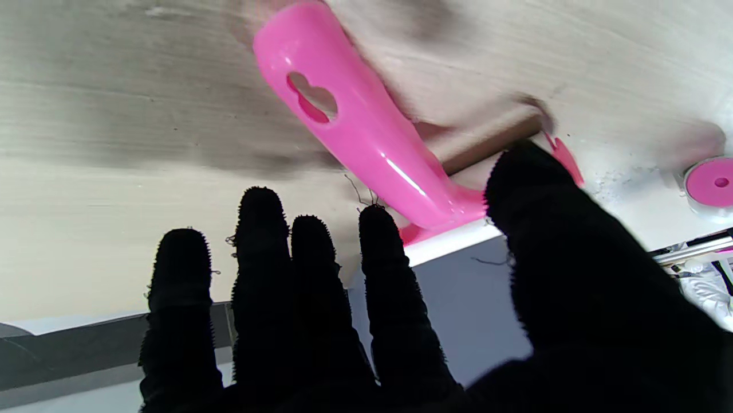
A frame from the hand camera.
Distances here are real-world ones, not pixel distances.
what is distance between point (136, 294) and point (252, 109)
11.5in
depth from camera for point (535, 121)
6.3in
What depth does the camera see point (136, 294) at?
12.2in
Please report how much more distance separates the camera from point (70, 359) than from point (118, 237).
8.5in
What distance is point (232, 233) from the camera at?
8.5in
What's the depth to point (387, 52)?
4.2in
